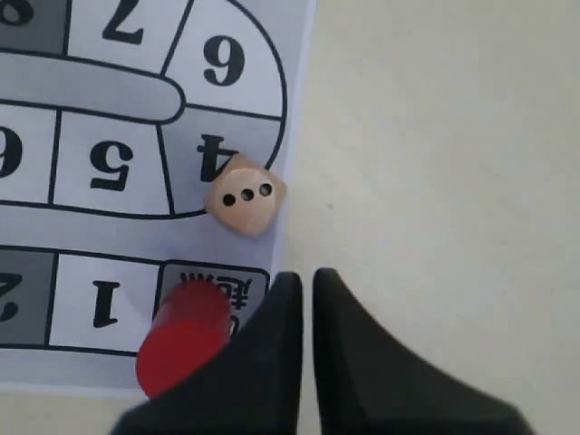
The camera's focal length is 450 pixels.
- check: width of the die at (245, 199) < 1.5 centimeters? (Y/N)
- N
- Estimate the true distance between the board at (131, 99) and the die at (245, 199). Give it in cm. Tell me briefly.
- Just about 7.5 centimeters.
